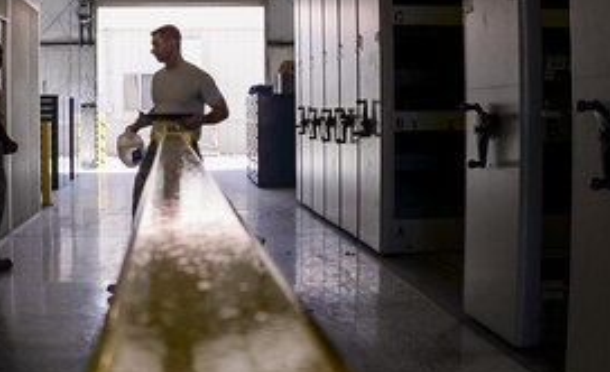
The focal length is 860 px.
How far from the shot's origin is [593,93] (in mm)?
3265

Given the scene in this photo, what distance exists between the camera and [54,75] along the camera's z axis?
57.1 feet

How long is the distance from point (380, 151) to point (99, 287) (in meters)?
2.21

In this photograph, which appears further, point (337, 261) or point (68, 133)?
point (68, 133)

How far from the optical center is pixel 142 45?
2234 cm

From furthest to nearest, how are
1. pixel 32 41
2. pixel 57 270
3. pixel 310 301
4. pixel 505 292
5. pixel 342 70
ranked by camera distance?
pixel 32 41 > pixel 342 70 > pixel 57 270 > pixel 310 301 > pixel 505 292

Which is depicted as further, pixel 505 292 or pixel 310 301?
pixel 310 301

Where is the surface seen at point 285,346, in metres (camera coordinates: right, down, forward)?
(-0.02, 0.14, 0.74)

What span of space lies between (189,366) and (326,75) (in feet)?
24.3

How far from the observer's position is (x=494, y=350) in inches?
160

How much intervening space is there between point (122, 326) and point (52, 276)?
5.33 meters

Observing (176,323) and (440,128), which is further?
(440,128)

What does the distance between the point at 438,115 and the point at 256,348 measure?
228 inches

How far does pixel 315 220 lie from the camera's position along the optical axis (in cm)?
863

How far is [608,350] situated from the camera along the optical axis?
3.17 m

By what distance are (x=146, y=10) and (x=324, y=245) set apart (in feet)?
44.7

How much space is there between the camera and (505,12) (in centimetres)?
397

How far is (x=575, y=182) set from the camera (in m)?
3.43

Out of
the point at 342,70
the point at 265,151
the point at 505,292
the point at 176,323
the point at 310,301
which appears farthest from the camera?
the point at 265,151

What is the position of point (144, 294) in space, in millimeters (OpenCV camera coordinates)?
(-169, 114, 889)

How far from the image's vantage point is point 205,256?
3.55ft

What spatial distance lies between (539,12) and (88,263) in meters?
3.88

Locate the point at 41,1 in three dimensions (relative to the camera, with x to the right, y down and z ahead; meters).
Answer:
(-5.52, -3.88, 17.47)
